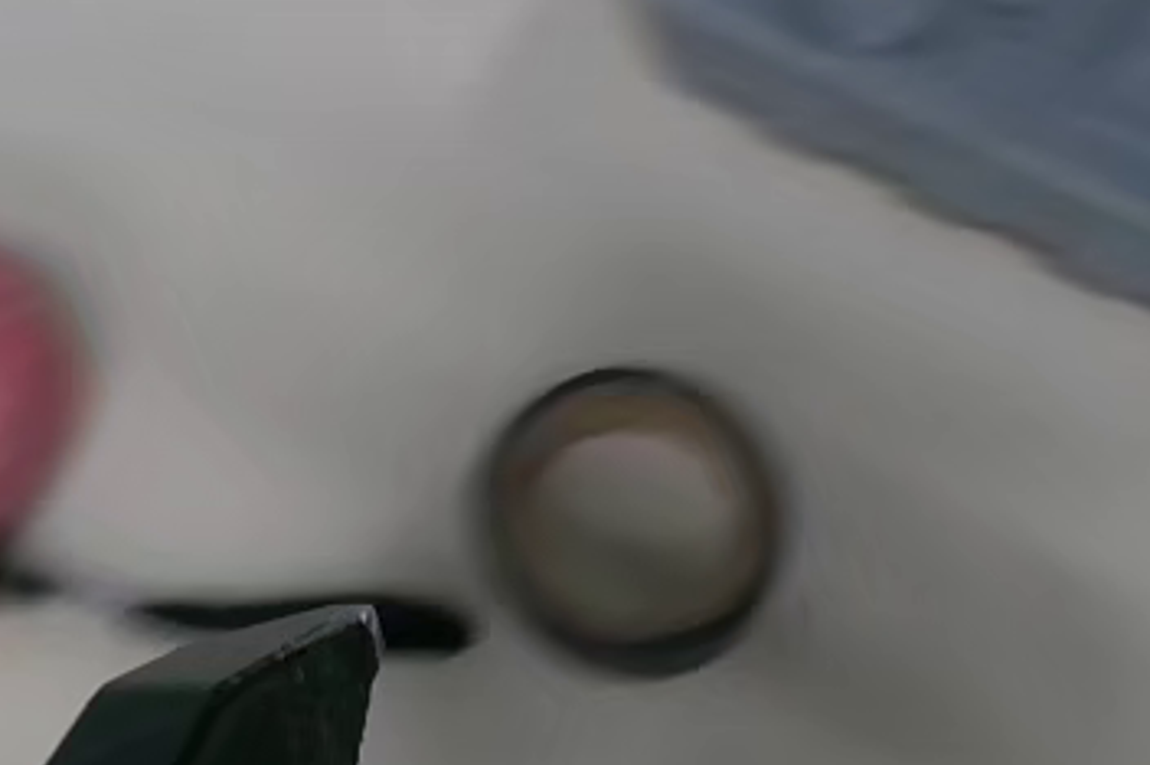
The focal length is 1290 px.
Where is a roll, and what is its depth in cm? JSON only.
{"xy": [622, 521], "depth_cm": 17.3}
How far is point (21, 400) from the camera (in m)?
0.17
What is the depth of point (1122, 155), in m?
0.20
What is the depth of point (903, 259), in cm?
19.1
